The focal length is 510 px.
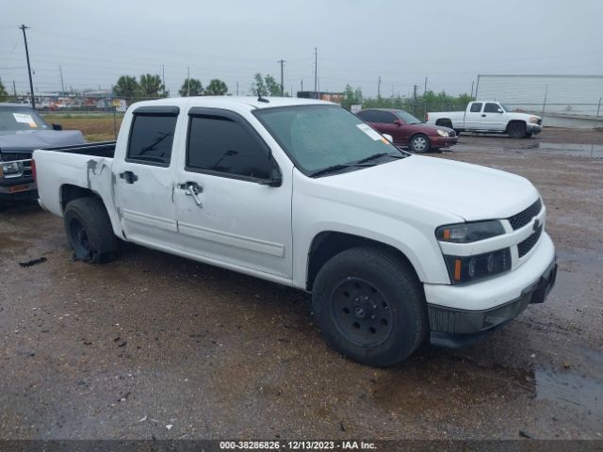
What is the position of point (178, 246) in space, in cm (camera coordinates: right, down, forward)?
(-111, 18, 464)

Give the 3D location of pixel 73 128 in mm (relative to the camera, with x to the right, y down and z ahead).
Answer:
(-11465, -4893, 25750)

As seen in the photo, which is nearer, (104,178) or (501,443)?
(501,443)

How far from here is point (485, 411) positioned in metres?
3.07

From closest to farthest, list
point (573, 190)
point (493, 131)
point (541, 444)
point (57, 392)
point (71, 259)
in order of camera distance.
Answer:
point (541, 444), point (57, 392), point (71, 259), point (573, 190), point (493, 131)

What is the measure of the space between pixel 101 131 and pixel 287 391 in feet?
77.6

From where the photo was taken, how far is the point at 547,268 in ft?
11.7

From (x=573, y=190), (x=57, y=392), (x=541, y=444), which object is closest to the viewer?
(x=541, y=444)

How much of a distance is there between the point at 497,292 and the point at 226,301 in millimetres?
2458

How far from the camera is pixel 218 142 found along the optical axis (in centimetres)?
421

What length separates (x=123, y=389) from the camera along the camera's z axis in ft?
11.0

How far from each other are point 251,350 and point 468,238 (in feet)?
5.84

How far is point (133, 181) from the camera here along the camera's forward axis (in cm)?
477

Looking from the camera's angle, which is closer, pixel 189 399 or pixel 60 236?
pixel 189 399

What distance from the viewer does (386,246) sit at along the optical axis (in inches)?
135

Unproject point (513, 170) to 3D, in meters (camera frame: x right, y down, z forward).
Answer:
(5.08, -1.32, 12.27)

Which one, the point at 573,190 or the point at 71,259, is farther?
the point at 573,190

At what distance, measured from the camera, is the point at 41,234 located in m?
7.05

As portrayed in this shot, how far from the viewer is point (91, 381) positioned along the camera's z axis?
3426 mm

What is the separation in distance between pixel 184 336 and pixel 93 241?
2046 mm

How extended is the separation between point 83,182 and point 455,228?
13.2ft

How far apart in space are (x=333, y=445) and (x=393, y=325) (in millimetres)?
872

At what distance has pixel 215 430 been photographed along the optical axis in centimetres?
294
